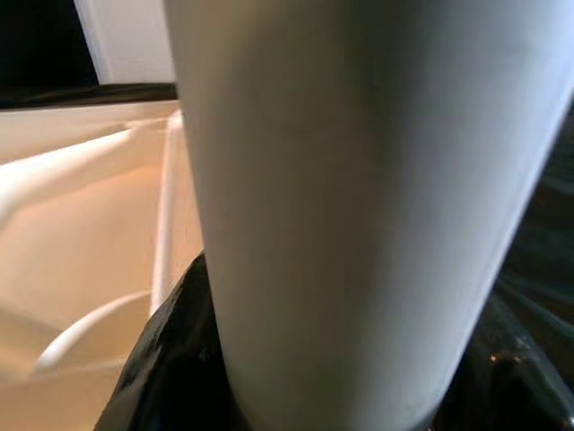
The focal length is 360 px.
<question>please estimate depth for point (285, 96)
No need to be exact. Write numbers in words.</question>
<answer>four centimetres</answer>
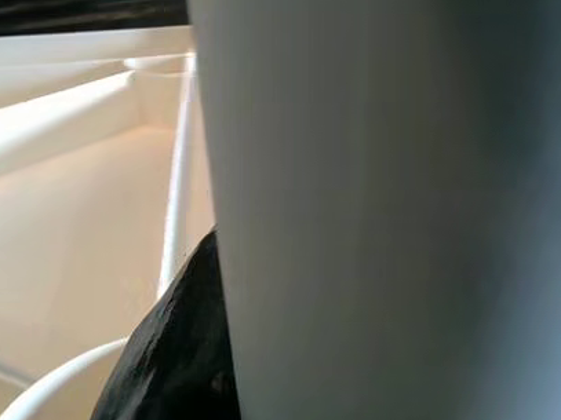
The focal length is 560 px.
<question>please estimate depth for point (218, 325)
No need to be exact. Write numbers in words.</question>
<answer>seven centimetres</answer>
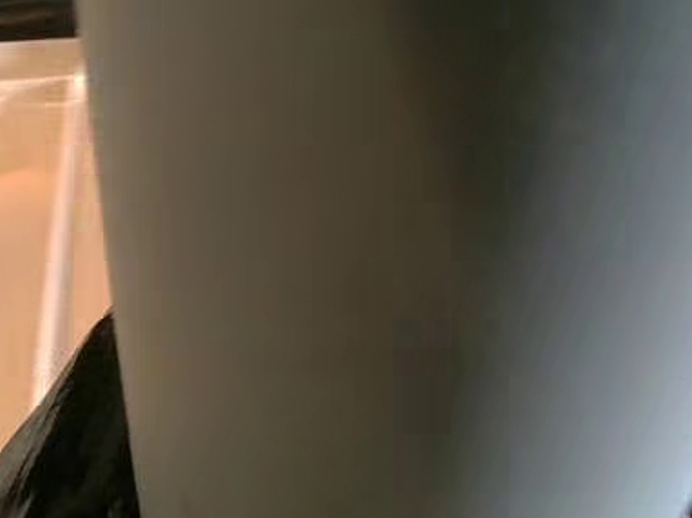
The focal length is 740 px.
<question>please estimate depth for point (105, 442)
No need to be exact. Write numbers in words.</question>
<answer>six centimetres</answer>
